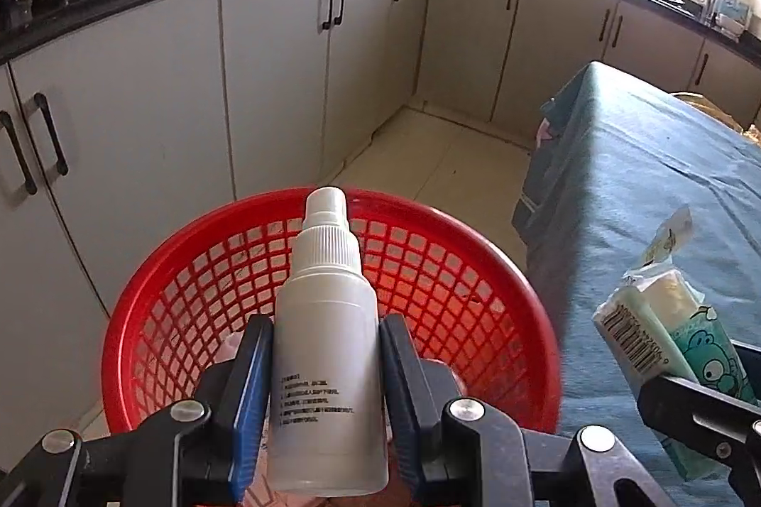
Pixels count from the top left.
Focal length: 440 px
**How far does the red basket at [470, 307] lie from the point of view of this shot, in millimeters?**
I'd estimate 232 mm.

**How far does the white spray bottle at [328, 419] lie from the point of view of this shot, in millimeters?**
I'd estimate 92 mm.

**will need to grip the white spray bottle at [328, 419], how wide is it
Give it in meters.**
Around 0.027 m, I'd say.

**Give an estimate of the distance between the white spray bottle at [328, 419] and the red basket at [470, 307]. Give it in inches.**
Somewhere around 6.3 in.

